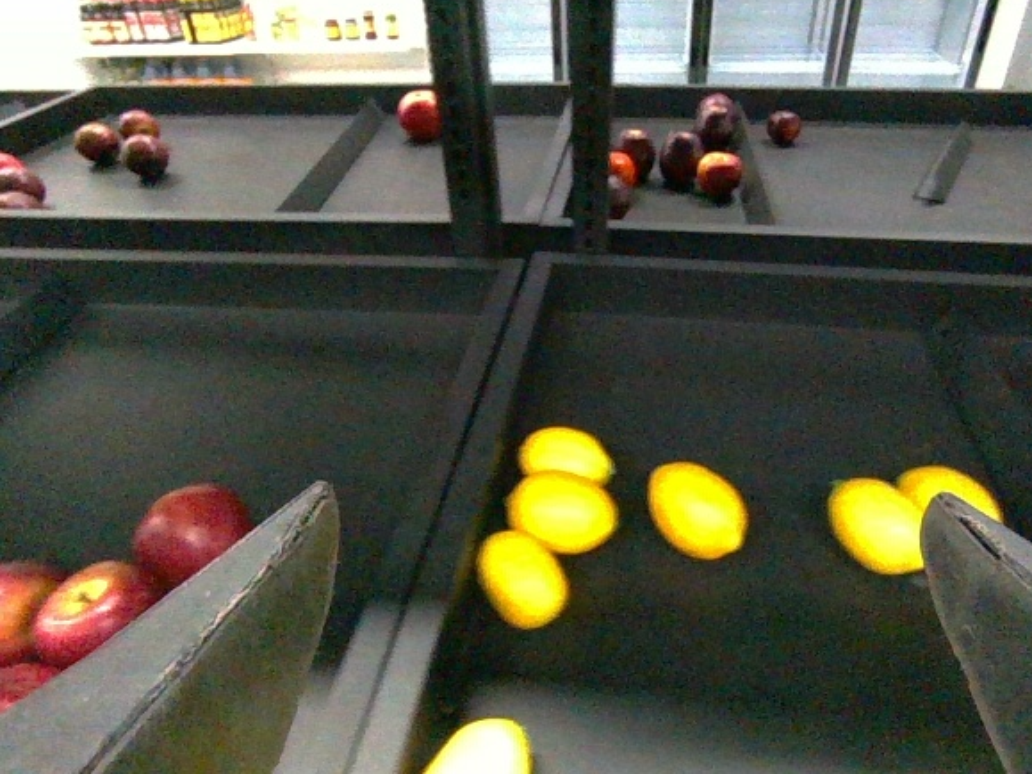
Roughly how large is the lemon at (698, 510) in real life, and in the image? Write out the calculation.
Physical size ≈ 7.7 cm
Edge pixels: (651, 510), (745, 510)
Size in the image = 745 − 651 = 94 px
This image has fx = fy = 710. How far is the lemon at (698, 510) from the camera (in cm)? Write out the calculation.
Distance from the camera = focal length × physical size ÷ size in the image = 710 × 7.7 ÷ 94 = 58.2 cm
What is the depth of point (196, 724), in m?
0.069
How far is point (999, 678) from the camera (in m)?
0.084
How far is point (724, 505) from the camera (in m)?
0.572
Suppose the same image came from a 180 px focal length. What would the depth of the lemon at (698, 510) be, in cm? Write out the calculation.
Distance from the camera = focal length × physical size ÷ size in the image = 180 × 7.7 ÷ 94 = 14.7 cm
